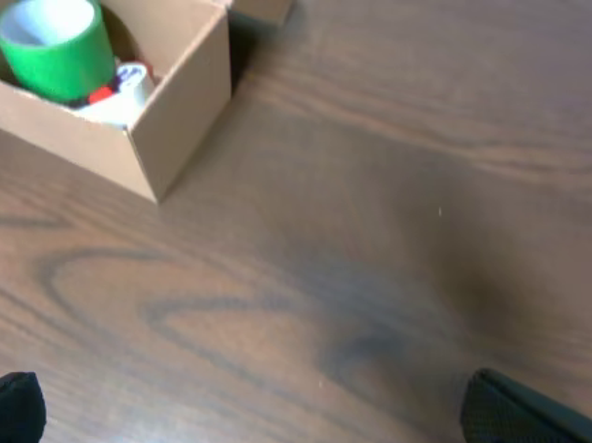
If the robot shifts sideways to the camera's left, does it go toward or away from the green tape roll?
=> toward
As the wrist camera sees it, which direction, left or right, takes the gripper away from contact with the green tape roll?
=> right
